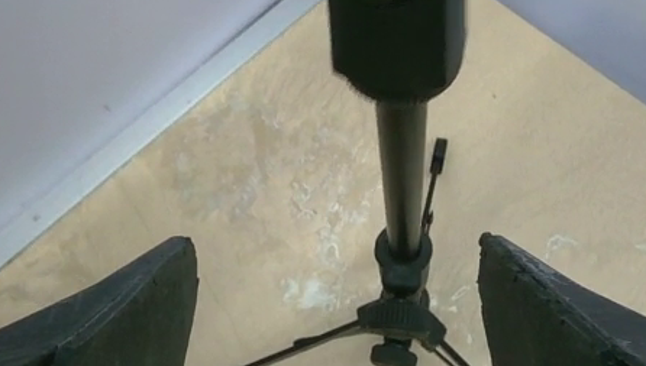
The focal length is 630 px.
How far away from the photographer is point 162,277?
4.60 inches

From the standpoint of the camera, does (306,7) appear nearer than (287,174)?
No

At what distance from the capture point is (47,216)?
0.41 meters

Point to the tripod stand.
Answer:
(401, 168)

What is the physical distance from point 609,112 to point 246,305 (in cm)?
25.3

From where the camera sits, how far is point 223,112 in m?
0.42

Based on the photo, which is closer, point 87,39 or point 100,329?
point 100,329

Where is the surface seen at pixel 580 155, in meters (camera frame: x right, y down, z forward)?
(0.157, -0.017, 0.380)

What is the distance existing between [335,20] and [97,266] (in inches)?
13.42

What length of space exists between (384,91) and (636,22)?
354mm

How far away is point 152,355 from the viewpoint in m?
0.11

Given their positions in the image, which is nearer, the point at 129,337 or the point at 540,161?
the point at 129,337

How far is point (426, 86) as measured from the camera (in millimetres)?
95

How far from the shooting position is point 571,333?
3.48 inches

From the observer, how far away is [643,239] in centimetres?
35.6

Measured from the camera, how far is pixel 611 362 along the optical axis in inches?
2.97

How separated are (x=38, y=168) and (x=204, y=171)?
10.6 cm

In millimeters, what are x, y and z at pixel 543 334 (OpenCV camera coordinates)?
(35, 24, 99)
